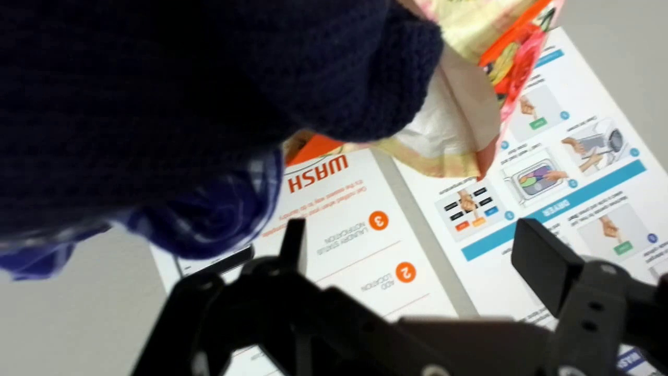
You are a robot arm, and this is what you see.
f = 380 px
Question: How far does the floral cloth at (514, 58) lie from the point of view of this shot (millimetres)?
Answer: 243 mm

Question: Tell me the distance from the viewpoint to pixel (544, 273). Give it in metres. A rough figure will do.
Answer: 0.14 m

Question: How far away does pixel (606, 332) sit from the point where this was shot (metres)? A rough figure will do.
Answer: 0.08 m

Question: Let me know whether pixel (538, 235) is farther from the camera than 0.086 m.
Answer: yes

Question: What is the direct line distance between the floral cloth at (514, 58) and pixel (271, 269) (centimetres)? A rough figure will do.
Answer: 21 cm

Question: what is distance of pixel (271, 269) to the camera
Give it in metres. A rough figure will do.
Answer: 0.12 m

